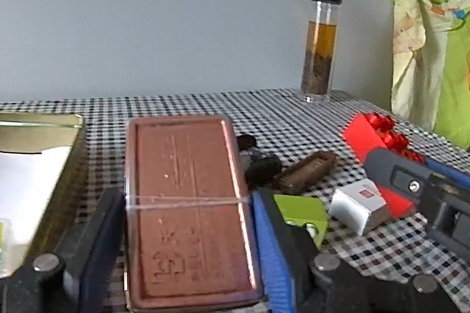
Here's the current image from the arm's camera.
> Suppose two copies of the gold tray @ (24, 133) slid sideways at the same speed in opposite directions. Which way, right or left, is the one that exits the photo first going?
left
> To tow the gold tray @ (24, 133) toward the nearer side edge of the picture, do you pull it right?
no
